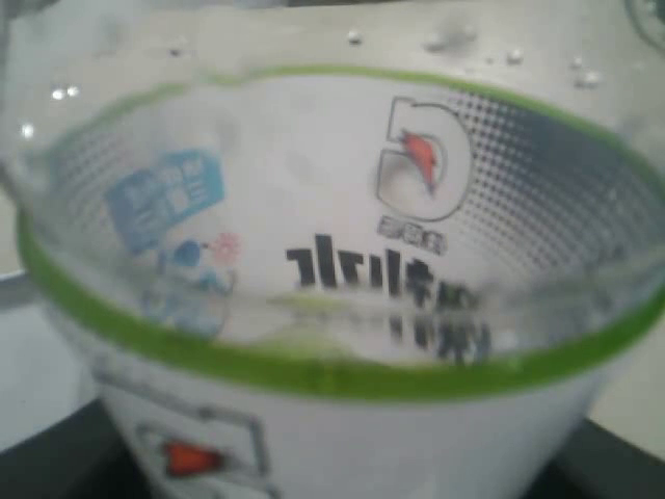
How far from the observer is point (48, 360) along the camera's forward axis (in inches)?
10.01

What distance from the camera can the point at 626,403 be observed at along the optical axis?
19.8 cm

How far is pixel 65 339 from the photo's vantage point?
0.265m

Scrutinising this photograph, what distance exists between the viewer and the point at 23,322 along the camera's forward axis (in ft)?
0.912

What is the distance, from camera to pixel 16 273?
1.017ft

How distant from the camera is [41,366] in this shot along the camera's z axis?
25.2 cm

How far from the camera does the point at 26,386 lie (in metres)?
0.243
